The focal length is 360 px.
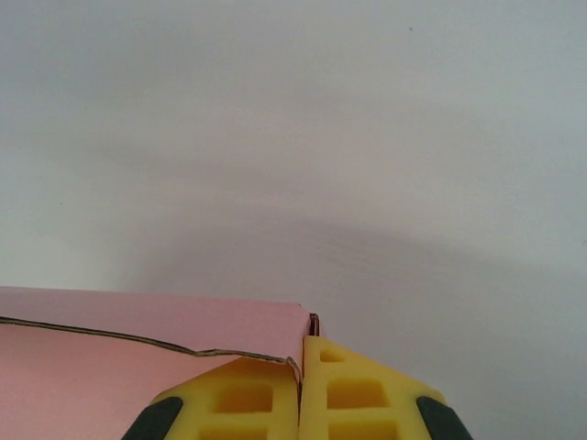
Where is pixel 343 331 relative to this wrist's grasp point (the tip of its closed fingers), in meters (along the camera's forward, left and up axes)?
(0.097, -0.025, -0.024)

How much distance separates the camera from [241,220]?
0.772 feet

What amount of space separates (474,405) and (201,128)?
0.824 feet

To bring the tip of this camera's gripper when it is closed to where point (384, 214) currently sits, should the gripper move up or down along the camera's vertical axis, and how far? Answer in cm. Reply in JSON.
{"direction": "up", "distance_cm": 3.8}

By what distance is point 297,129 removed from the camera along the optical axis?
262 mm

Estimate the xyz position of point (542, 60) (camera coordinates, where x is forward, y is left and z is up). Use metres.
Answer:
(0.248, -0.173, 0.112)

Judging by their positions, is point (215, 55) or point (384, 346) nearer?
point (384, 346)

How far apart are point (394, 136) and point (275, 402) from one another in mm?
213

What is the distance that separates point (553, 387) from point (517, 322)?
3.0 cm

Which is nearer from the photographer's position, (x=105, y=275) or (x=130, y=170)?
(x=105, y=275)

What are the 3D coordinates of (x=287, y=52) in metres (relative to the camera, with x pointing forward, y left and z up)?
(0.303, 0.006, 0.142)

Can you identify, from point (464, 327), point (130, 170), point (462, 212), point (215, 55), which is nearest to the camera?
point (464, 327)

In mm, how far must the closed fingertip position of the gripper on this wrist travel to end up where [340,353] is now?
16

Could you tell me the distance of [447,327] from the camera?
0.182 meters

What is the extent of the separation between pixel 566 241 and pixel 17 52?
0.525 meters

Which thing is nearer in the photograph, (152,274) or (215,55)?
(152,274)

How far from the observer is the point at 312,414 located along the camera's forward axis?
5.9 centimetres

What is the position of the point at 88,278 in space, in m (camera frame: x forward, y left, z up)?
(0.237, 0.138, -0.039)

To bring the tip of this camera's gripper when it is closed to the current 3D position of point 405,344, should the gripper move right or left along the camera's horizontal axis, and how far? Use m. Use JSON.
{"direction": "right", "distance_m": 0.056}

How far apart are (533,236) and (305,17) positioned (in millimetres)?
257

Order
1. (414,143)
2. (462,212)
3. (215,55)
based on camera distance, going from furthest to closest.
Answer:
(215,55) → (414,143) → (462,212)

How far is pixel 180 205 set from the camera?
0.250 m

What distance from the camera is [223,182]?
25.2 cm

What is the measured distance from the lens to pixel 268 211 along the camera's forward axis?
234 mm

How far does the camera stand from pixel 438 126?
0.240 meters

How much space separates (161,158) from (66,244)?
0.300 ft

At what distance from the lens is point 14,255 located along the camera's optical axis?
0.258 metres
